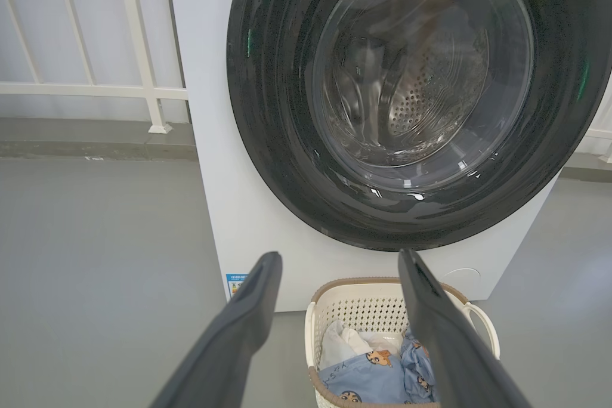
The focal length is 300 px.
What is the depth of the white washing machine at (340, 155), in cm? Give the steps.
Real span ≈ 51.5 cm
Opposite edges: (198, 155), (569, 155)
Span in pixels = 569 − 198 = 371 px
Distance from the camera = focal length × real span ÷ span in pixels = 300 × 51.5 ÷ 371 = 41.6 cm
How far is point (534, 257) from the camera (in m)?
0.87
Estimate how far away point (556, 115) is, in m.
0.40
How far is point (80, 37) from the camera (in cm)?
91.5
